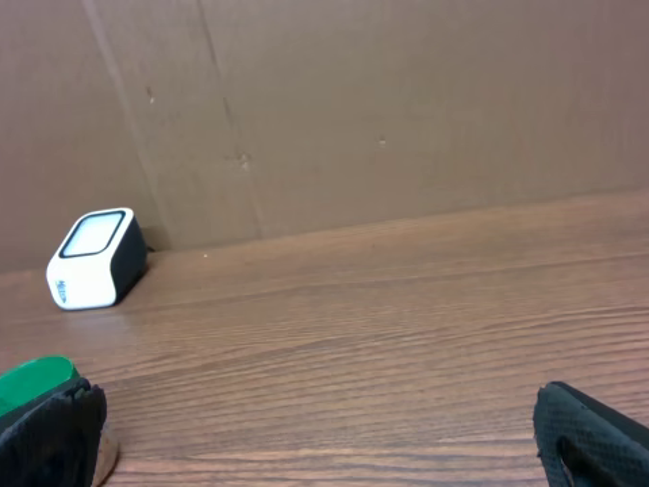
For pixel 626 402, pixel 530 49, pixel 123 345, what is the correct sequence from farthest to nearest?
pixel 530 49 → pixel 123 345 → pixel 626 402

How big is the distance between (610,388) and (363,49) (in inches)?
17.30

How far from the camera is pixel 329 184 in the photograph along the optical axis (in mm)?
618

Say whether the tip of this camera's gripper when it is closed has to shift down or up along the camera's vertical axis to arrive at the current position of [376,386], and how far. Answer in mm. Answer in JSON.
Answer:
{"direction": "down", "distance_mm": 78}

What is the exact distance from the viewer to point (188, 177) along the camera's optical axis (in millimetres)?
633

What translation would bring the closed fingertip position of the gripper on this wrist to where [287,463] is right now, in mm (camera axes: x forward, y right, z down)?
(204, -26, 116)

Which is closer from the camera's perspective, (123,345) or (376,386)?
(376,386)

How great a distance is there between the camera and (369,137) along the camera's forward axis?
0.583 meters

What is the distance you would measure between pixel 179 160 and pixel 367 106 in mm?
274

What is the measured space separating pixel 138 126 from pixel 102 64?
0.286ft

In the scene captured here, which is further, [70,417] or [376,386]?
[376,386]

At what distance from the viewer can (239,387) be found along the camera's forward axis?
1.230ft

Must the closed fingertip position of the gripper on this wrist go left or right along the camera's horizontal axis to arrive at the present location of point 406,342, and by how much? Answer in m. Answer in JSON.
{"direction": "right", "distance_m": 0.072}

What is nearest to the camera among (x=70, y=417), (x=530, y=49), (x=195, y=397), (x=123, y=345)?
(x=70, y=417)

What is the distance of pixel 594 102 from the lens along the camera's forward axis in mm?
539

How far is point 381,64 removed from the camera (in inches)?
21.30

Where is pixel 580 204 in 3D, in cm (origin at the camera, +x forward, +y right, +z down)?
(56.3, 33.2, -5.0)

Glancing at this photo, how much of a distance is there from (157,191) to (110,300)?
180mm

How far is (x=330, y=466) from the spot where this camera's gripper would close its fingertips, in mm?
226

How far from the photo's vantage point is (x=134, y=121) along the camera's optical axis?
60.0 centimetres

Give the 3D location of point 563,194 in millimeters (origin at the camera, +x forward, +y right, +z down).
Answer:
(595, 327, -68)

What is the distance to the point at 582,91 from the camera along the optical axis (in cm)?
53.5

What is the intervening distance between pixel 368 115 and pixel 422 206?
14.9 cm

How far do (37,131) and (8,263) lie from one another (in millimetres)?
253

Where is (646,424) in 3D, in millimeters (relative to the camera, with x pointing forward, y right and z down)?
(274, 204, 114)

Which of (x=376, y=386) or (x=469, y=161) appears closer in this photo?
(x=376, y=386)

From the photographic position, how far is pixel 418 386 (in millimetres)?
338
